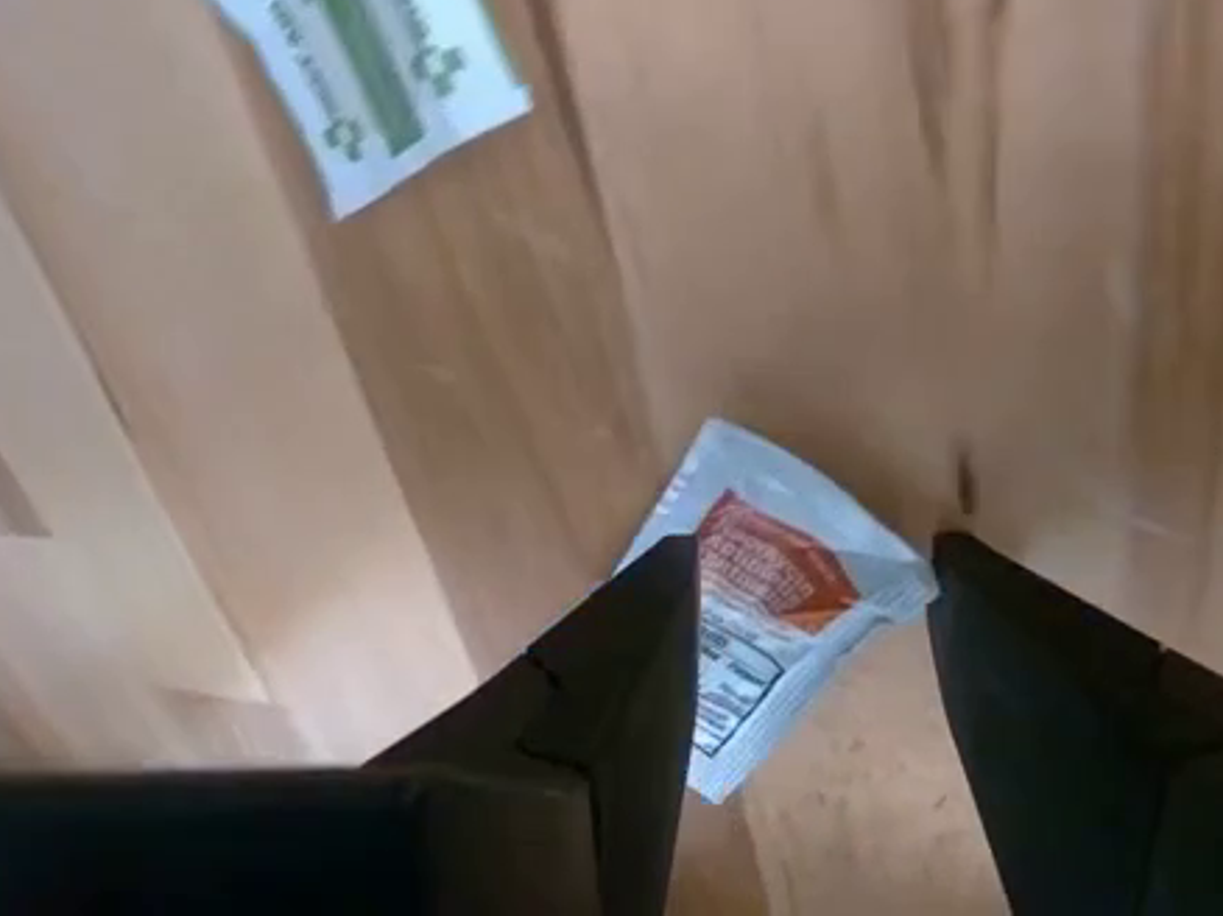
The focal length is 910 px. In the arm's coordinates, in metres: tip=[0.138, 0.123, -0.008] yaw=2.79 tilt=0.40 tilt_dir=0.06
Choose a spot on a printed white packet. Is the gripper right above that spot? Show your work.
Printed white packet: pixel (813, 576)
Where the gripper would land: (820, 566)
Gap right in the picture ~ -0.001 m
Gap up in the picture ~ -0.003 m
Picture right, in the arm's axes = (cos(yaw), sin(yaw)) = (cos(2.79), sin(2.79)) = (-0.939, 0.344)
Picture up, in the arm's axes = (-sin(yaw), cos(yaw)) = (-0.344, -0.939)
Move = gap right * picture right + gap up * picture up = -0.001 * (-0.939, 0.344) + (-0.003) * (-0.344, -0.939) = (0.002, 0.002) m
Goal = tip + move = (0.138, 0.123) + (0.002, 0.002) = (0.140, 0.125) m
Length of the move = sqrt(0.002**2 + 0.002**2) = 0.003 m
Lined up (within 0.02 m)? 0.003 < 0.02, so yes
